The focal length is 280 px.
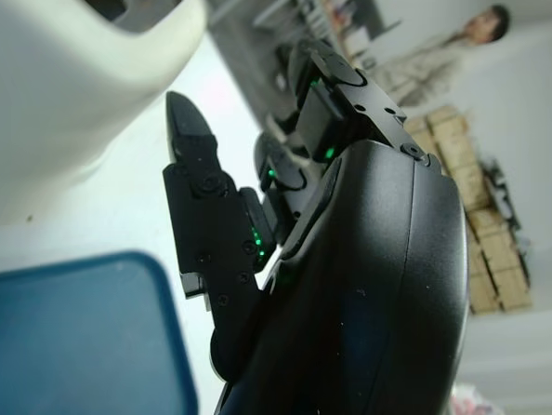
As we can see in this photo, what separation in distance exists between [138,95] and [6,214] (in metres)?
0.136

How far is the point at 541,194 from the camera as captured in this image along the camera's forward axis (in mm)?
2741

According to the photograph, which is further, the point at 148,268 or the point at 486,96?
the point at 486,96

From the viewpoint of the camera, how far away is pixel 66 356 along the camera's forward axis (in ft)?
0.589

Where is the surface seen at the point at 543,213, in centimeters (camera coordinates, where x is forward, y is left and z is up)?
(275.6, -262.5, -6.0)

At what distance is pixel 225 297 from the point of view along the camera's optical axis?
6.9 cm

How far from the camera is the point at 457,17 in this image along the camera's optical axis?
2864 mm

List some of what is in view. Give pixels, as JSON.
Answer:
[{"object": "person", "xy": [445, 53]}]

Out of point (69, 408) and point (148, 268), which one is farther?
point (148, 268)

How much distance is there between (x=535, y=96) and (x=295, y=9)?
2.618 m

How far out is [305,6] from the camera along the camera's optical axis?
10.488 feet

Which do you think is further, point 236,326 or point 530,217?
point 530,217

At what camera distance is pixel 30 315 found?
6.74 inches

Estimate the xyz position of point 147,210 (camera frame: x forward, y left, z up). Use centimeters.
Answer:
(27.8, 12.9, -0.3)

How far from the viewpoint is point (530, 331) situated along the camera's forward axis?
2.874 m

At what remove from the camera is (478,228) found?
2883 mm

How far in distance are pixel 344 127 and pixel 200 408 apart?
0.267 metres

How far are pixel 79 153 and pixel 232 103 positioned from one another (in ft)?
1.343
